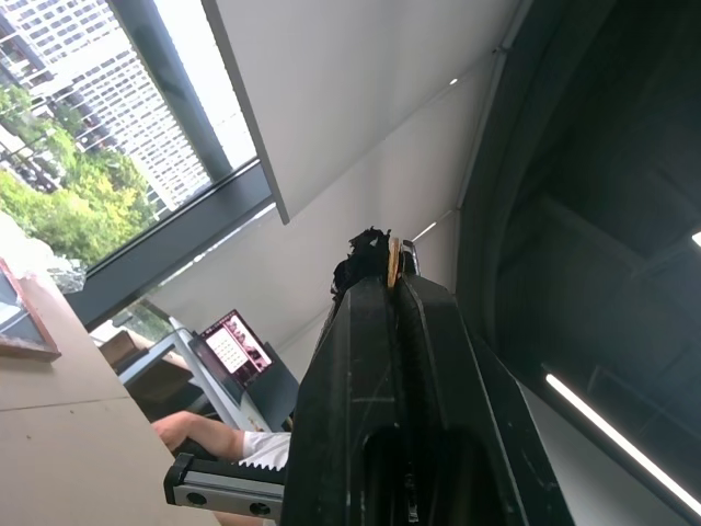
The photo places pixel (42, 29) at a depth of one hundred twenty-three centimetres.
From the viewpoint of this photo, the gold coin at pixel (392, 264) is ten centimetres away.
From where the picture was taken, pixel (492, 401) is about six centimetres away.
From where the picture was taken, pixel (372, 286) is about nine centimetres away.
